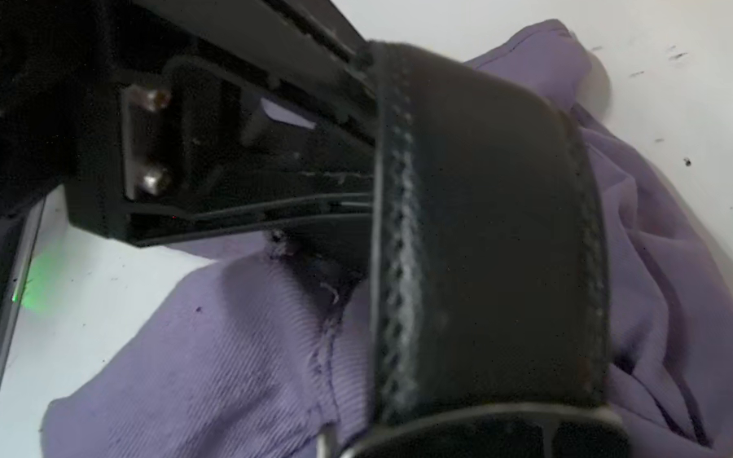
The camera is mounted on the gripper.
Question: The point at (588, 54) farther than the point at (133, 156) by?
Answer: 27.4 cm

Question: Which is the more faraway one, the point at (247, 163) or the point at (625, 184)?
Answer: The point at (625, 184)

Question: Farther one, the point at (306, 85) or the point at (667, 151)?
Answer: The point at (667, 151)

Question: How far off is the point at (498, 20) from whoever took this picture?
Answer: 44.5 cm

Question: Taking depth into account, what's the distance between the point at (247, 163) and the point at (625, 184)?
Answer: 20.3 cm

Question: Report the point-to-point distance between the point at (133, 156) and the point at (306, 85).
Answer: 4.1 cm

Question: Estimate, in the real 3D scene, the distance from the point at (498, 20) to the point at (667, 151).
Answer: 18.4 cm

